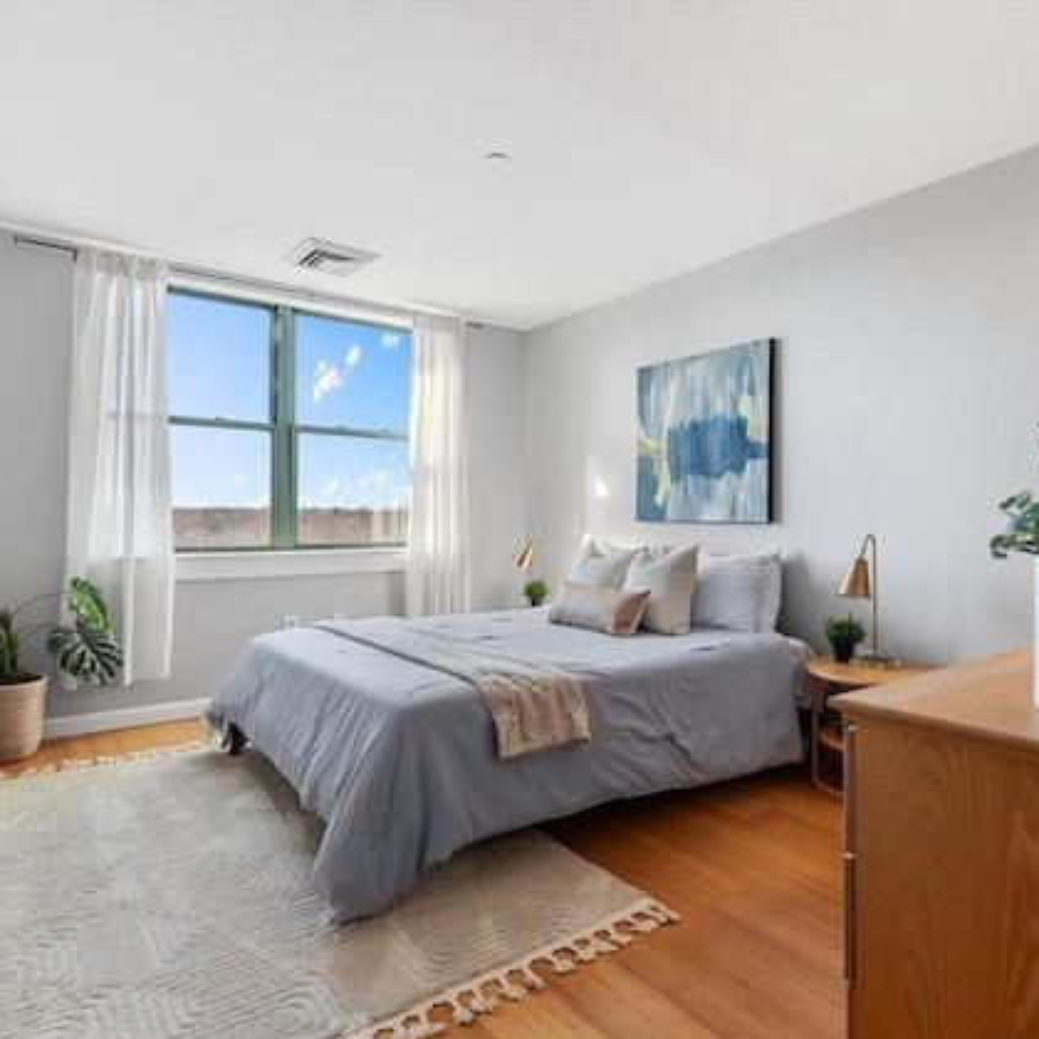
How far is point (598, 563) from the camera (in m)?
3.713
